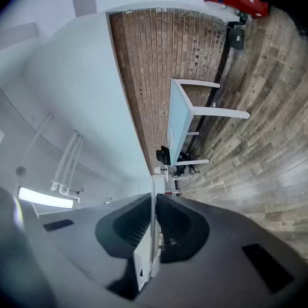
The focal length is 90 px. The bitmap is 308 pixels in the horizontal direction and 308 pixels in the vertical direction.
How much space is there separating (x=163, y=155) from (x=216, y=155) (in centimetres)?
108.0

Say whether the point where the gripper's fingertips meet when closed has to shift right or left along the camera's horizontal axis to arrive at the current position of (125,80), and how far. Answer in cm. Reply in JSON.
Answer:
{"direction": "left", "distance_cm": 40.8}

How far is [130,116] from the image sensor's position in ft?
4.915

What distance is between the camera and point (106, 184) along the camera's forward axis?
3483 millimetres

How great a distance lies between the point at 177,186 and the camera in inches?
174.87

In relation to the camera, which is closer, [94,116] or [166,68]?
[166,68]

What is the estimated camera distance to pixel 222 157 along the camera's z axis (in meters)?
1.261

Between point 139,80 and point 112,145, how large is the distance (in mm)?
1698

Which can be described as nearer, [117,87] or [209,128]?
[117,87]

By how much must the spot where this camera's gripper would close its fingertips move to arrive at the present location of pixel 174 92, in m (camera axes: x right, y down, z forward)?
(0.264, -0.817, 0.876)

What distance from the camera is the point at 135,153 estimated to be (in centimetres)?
264.4

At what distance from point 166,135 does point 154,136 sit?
314 millimetres

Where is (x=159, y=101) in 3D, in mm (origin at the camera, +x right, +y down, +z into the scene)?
(86, -887, 1399)

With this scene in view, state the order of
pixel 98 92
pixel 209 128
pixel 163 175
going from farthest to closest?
pixel 163 175, pixel 209 128, pixel 98 92

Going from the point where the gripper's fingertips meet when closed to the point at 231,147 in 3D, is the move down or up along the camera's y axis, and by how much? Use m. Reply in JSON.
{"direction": "up", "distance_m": 0.133}

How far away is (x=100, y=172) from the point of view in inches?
121.90

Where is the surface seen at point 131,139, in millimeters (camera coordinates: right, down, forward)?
(-533, -334, 2097)

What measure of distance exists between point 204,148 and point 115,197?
431.1cm

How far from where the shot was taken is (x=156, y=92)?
1263 mm

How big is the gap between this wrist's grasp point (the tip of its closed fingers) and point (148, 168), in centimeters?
403.3

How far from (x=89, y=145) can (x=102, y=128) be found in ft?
3.050

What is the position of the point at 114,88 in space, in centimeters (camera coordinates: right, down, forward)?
(-55.8, -91.8, 105.6)

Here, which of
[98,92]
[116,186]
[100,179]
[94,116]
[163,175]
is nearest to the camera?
[98,92]

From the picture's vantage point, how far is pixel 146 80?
108.6 cm

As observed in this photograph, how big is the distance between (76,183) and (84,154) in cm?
87.8

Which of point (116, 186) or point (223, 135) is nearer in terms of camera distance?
point (223, 135)

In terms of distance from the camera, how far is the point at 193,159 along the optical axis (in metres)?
2.499
